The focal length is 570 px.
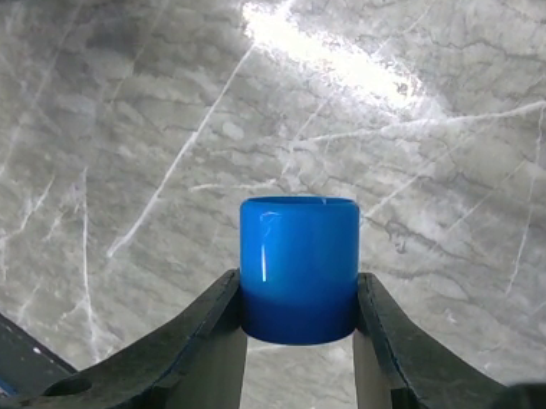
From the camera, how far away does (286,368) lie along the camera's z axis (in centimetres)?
26.6

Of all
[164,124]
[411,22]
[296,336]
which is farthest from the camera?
[164,124]

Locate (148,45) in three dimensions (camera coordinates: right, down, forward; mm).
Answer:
(-51, -65, 238)

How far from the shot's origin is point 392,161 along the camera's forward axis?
19.9 cm

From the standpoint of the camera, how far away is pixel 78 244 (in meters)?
0.31

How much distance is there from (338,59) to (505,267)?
0.305 ft

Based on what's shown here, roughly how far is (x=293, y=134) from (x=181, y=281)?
0.10 m

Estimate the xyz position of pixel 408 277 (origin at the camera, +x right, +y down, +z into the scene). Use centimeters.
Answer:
(5.2, 2.8, 21.3)

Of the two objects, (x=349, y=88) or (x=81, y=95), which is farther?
(x=81, y=95)

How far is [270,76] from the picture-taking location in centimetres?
21.3

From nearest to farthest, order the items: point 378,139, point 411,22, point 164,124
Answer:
point 411,22 < point 378,139 < point 164,124

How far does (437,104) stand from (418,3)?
3.2 cm

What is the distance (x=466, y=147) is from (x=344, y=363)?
114mm

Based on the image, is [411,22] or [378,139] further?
[378,139]

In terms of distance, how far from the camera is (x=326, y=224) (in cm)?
12.1

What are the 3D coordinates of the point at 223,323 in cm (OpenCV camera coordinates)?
(-0.9, 2.3, 10.9)

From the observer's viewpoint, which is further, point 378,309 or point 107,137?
point 107,137

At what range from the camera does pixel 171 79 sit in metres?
0.24

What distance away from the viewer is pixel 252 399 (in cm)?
28.7

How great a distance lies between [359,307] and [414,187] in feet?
0.29

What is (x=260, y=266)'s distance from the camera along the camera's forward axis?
124 mm

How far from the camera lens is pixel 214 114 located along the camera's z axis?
233 millimetres

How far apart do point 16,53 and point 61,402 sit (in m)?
0.26
